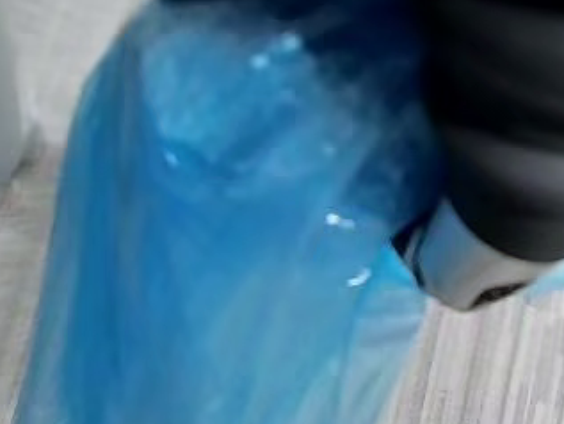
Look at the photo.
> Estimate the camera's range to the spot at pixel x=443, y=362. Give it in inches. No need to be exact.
34 inches
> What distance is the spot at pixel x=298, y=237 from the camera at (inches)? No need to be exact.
4 inches
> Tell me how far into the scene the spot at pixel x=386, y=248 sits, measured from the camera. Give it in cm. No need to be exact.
10 centimetres
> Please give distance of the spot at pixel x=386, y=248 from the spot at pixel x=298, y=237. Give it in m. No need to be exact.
0.02 metres
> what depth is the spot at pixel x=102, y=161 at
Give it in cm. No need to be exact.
10 centimetres
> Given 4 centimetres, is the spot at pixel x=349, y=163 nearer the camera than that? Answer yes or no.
no
